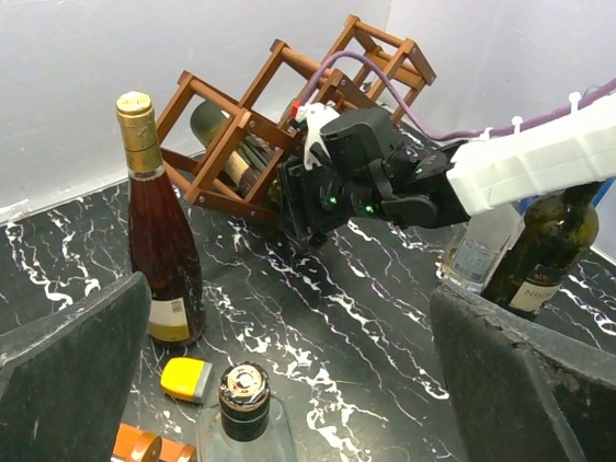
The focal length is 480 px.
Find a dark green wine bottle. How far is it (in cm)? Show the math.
Pixel: (562, 220)
Opposite edges: (523, 229), (578, 260)
Span in the image = √((578 - 523)² + (260 - 229)²) = 63 px
Actual span ≈ 6.6 cm
Distance from the camera = focal length · actual span / span in the image = 480 · 6.6 / 63 = 50.3 cm
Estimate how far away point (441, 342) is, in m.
0.14
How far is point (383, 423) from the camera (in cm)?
53.2
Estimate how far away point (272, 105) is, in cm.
94.4
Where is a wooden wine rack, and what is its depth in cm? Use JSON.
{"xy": [335, 92], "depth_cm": 62.2}
